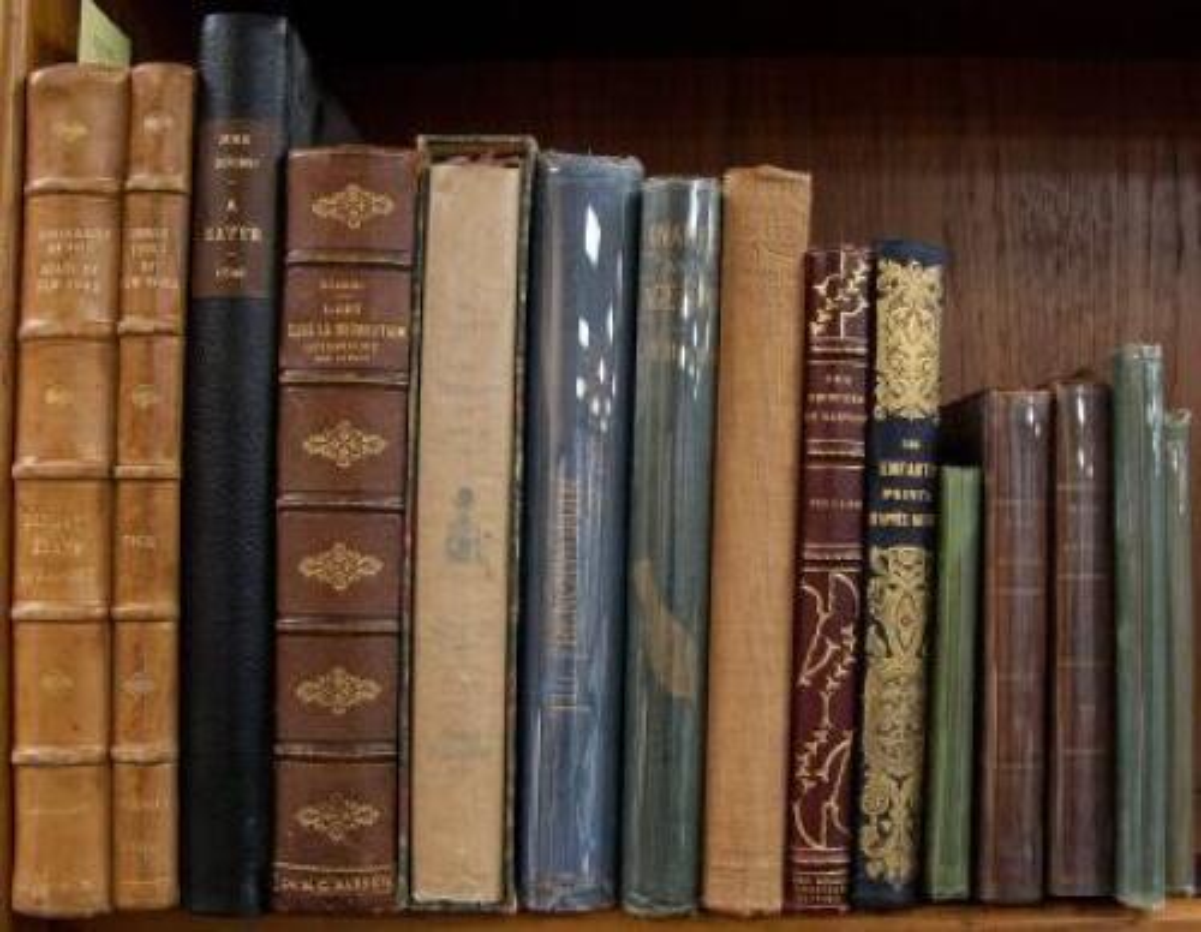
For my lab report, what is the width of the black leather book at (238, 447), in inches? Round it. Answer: 1 inch
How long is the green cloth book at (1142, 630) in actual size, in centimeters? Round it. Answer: 17 centimeters
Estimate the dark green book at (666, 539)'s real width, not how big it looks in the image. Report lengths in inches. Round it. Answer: 1 inch
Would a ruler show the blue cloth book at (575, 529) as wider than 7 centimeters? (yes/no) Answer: No
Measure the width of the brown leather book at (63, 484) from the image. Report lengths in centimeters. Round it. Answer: 3 centimeters
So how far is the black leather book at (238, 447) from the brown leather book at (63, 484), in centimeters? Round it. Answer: 5 centimeters
